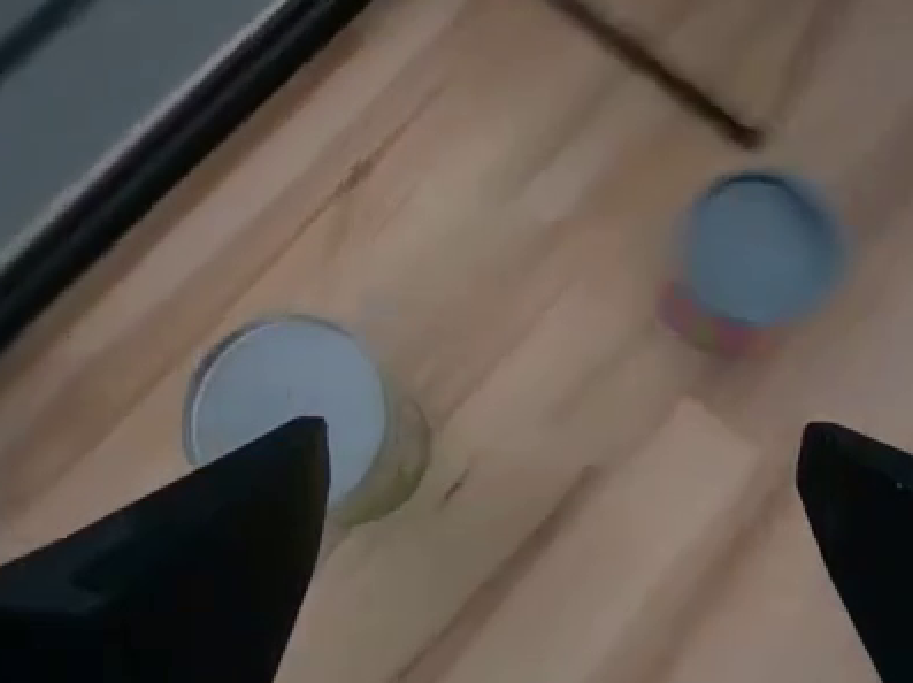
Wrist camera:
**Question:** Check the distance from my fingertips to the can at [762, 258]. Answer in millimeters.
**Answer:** 210 millimetres

